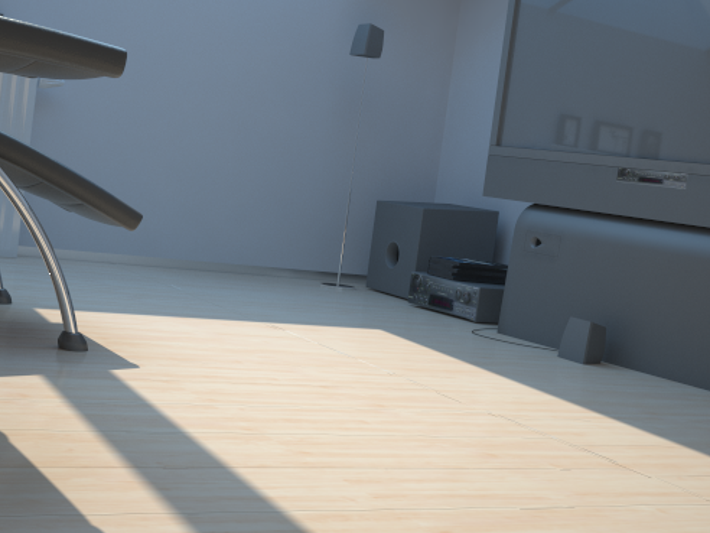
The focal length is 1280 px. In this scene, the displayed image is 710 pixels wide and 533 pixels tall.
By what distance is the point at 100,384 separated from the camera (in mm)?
2766

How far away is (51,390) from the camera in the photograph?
2.64 metres

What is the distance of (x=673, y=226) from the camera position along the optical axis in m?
4.20

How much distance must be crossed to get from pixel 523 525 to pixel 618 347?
228 centimetres

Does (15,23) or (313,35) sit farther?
(313,35)

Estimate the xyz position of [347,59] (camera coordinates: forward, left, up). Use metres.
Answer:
(5.93, 0.04, 0.96)

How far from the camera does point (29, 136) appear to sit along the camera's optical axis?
5.14m

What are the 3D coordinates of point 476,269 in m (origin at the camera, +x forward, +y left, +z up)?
(5.19, -0.49, -0.01)

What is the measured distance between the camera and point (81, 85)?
534 centimetres

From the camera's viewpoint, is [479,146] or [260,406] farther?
[479,146]

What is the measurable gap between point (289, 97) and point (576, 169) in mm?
1724

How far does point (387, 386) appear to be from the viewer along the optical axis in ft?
10.7

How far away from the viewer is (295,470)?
2236 millimetres

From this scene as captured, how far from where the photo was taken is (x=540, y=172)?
4693mm

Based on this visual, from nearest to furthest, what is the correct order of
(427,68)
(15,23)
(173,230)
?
(15,23) < (173,230) < (427,68)

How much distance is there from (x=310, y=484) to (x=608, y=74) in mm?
2707

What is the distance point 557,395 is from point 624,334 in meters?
0.86

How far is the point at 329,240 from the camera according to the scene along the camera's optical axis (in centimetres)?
601

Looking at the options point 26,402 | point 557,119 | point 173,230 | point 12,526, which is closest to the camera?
point 12,526

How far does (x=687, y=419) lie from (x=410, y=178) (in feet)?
9.87

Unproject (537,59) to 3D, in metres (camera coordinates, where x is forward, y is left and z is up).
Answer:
(4.77, -0.68, 0.77)

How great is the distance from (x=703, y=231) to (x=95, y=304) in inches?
76.8

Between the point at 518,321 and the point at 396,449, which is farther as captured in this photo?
the point at 518,321
